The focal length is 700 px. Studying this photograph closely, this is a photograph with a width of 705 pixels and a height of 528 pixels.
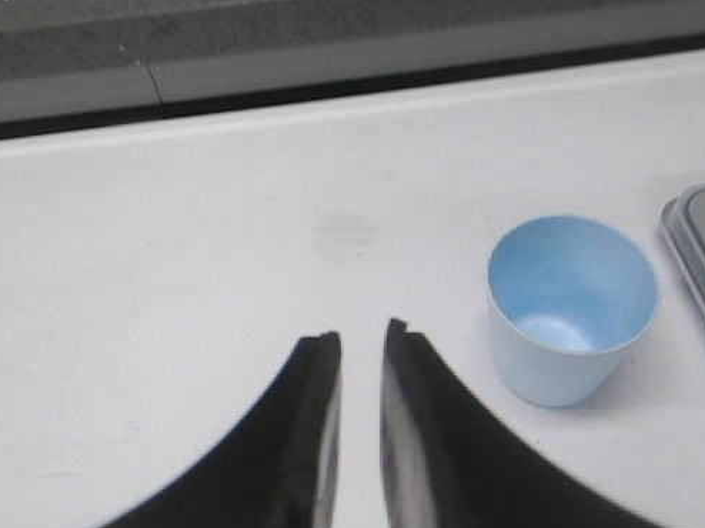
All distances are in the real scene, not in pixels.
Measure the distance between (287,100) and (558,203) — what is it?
21.2cm

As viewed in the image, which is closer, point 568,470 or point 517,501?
point 517,501

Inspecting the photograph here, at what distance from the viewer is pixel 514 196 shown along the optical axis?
0.449 metres

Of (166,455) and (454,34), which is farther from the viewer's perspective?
(454,34)

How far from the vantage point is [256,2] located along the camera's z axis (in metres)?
0.436

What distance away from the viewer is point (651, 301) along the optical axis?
0.312 metres

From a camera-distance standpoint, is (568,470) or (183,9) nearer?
(568,470)

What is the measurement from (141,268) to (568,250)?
0.255 m

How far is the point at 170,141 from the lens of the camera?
0.500 metres

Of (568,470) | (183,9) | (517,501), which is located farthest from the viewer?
(183,9)

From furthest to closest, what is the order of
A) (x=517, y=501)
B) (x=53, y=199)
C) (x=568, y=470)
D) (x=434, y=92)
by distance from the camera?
(x=434, y=92), (x=53, y=199), (x=568, y=470), (x=517, y=501)

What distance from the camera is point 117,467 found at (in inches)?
14.55

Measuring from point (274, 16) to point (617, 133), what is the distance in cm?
24.3

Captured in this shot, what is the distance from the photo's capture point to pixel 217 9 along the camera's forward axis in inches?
17.21

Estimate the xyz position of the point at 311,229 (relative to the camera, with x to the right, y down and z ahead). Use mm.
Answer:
(-26, -22, 446)

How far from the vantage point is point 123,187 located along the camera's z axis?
0.478 metres

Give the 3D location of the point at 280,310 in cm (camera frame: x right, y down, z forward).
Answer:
(-4.2, 2.7, 41.4)

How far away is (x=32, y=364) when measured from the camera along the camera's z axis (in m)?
0.407

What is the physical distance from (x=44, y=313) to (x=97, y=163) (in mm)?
121

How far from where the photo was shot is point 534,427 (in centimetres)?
36.6

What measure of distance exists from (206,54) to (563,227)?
268 mm

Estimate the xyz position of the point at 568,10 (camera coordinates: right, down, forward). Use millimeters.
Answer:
(146, -171, 463)

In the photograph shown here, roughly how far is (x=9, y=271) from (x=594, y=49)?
0.432 metres
